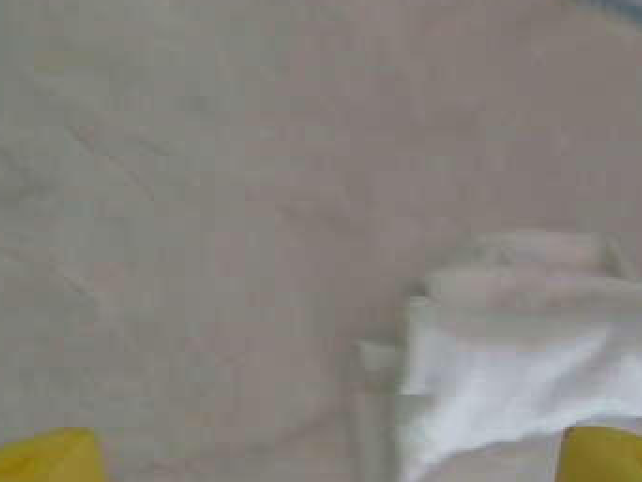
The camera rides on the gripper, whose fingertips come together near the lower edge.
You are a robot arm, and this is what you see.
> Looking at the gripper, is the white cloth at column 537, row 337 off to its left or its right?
Right
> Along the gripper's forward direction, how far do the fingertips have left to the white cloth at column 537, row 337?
~0.188 m
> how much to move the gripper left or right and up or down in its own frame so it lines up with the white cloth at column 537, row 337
Right: 0.091 m, then down: 0.124 m
